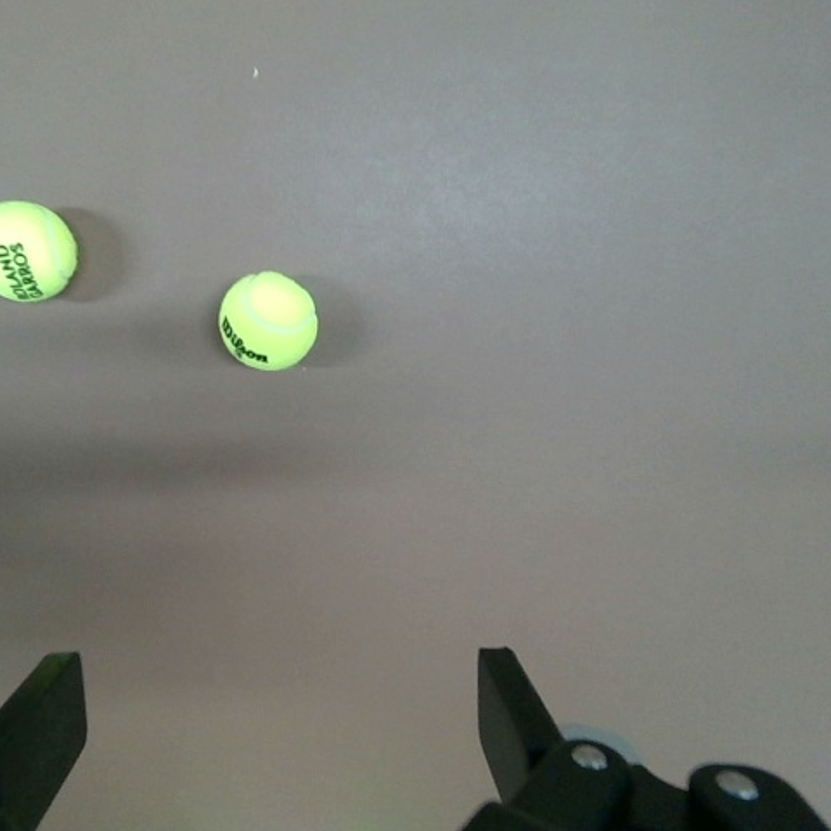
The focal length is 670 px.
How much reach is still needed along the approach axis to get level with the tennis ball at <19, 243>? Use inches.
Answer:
about 11.2in
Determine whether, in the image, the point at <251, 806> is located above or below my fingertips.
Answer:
below
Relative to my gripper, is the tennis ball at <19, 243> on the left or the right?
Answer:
left
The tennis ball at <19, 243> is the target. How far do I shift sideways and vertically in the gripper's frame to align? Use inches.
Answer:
7.2in left; 5.5in up
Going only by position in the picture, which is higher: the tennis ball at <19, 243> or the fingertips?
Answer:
the tennis ball at <19, 243>
